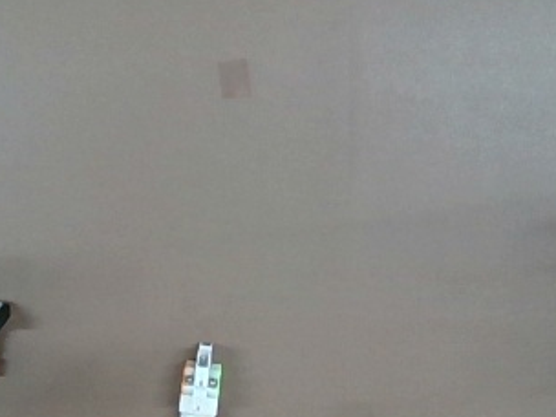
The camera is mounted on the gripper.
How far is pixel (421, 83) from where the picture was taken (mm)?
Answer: It's about 577 mm away.
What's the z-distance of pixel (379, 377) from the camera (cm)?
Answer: Around 59.4 cm.
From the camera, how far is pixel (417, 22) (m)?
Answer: Maybe 0.573 m.
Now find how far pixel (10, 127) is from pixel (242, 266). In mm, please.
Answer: 217 mm or so.
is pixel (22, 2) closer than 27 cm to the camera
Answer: No
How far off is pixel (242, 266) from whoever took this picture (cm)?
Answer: Somewhere near 57.9 cm.
